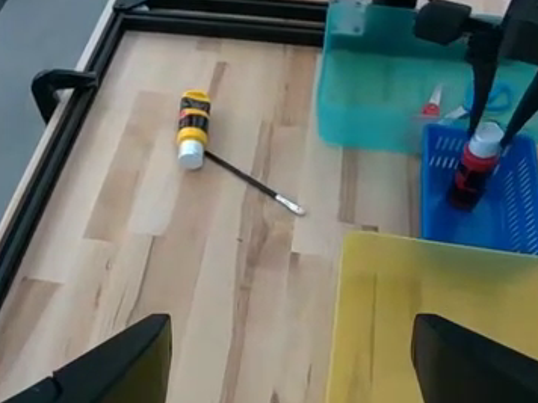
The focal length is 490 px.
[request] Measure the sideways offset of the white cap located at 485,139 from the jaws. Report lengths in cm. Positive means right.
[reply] 20.8
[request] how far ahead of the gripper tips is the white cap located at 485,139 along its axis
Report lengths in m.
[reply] 0.366
